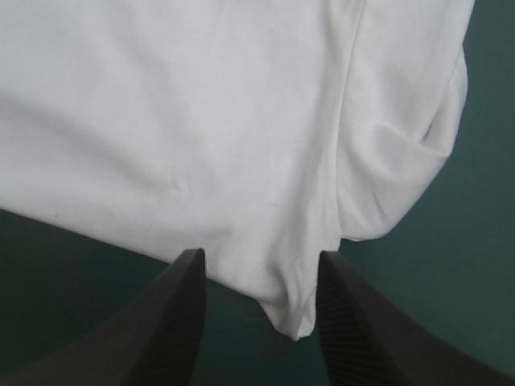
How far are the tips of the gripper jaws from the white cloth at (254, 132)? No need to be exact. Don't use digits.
Six inches.
